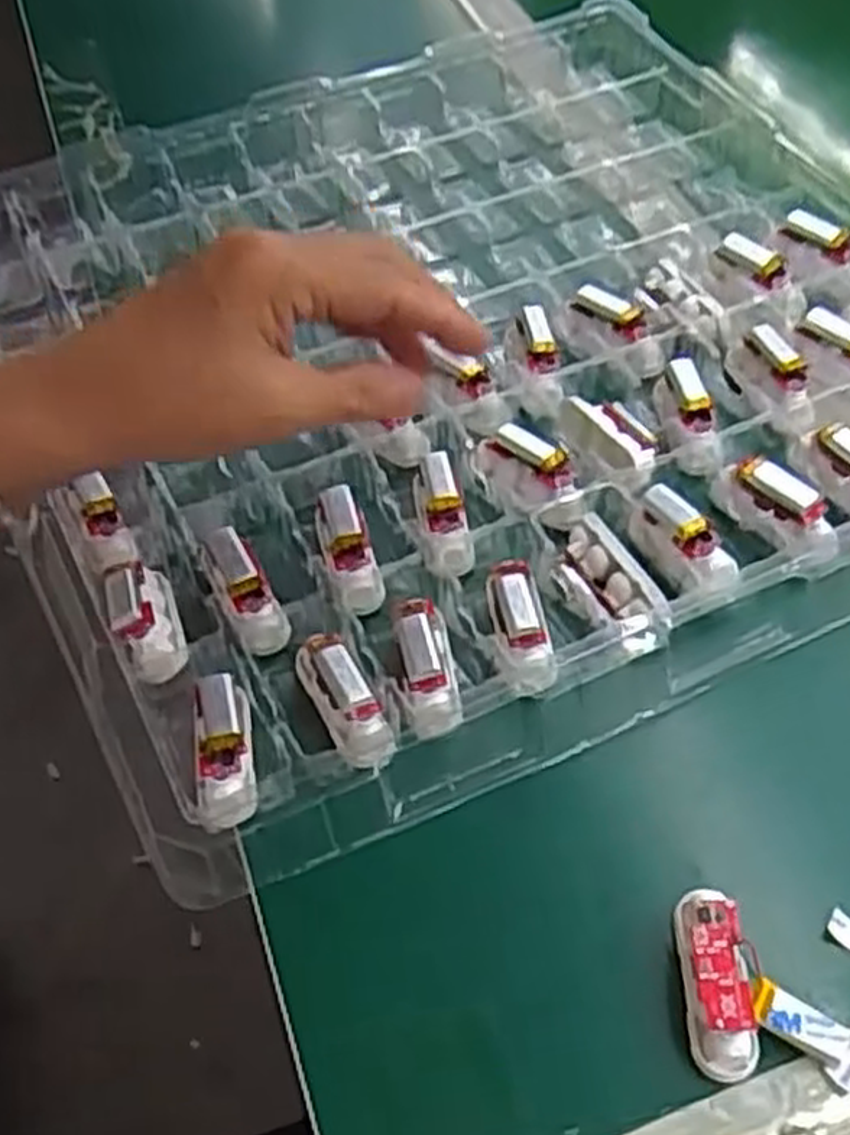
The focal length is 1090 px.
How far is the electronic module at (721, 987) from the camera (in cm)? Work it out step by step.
Opposite edges: (703, 888), (731, 1085)
Real size ~ 6.5 cm
Size in the image = sqrt((731 - 703)**2 + (1085 - 888)**2) = 199 px
Depth = focal length * real size / size in the image = 1090 * 6.5 / 199 = 35.6 cm
